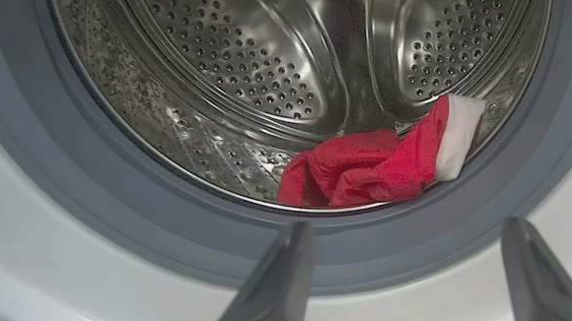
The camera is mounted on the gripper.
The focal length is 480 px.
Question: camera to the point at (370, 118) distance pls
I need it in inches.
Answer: 25.1 in

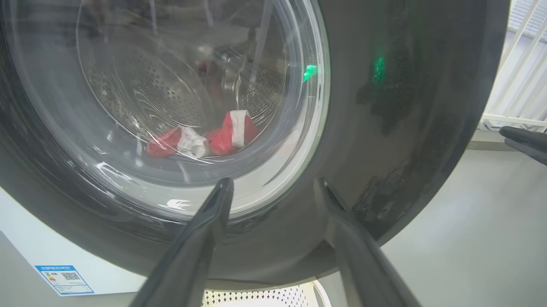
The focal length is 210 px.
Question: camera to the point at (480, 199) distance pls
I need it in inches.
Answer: 38.8 in

